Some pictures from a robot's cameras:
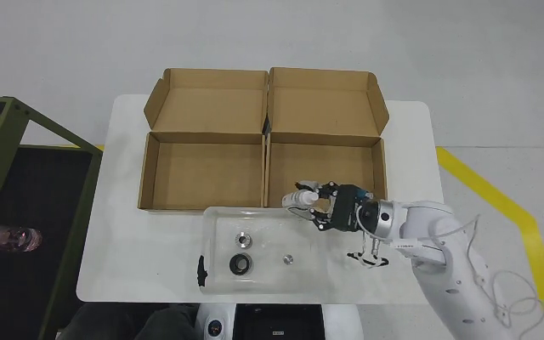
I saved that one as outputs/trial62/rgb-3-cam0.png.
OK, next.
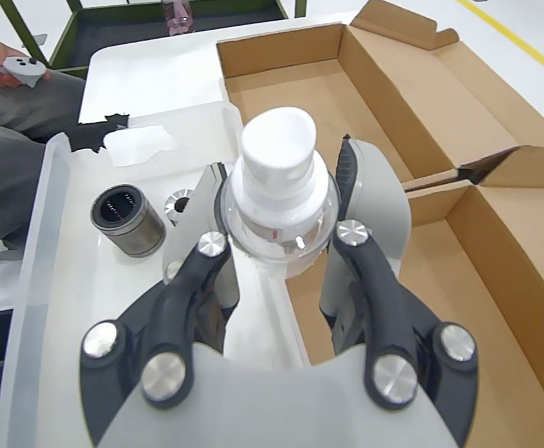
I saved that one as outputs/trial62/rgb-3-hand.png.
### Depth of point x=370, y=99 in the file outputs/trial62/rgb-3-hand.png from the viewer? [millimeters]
427 millimetres

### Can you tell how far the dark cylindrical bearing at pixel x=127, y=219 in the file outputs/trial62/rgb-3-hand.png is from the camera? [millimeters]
296 millimetres

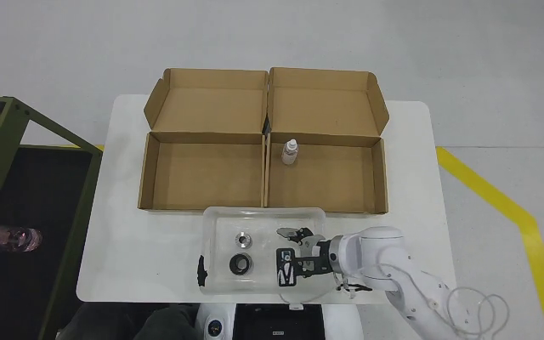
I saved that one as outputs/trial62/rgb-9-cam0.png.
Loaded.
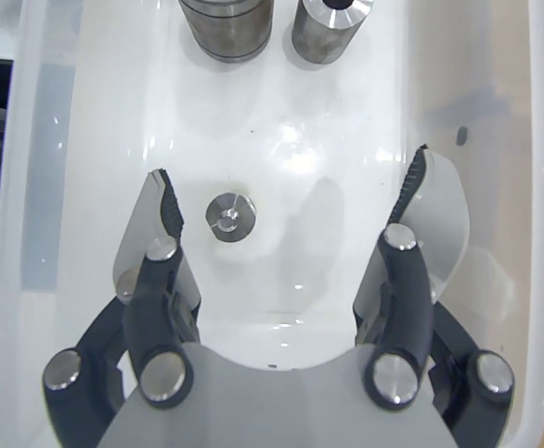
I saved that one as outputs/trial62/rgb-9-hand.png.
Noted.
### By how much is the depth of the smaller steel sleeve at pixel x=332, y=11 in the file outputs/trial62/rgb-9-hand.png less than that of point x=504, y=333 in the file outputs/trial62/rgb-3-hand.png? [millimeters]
160 millimetres

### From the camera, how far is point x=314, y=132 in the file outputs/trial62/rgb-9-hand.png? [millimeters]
193 millimetres

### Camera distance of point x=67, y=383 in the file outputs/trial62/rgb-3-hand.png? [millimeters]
303 millimetres

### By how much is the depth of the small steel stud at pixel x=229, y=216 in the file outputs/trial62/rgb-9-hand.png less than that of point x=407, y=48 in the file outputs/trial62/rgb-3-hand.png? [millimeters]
287 millimetres

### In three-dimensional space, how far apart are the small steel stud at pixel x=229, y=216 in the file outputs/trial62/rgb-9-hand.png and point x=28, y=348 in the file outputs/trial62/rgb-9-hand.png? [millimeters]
101 millimetres

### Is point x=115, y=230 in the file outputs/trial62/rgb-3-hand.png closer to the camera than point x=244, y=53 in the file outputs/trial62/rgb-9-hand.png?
No

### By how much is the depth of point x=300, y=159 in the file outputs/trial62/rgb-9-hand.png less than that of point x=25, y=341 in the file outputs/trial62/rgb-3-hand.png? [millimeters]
45 millimetres

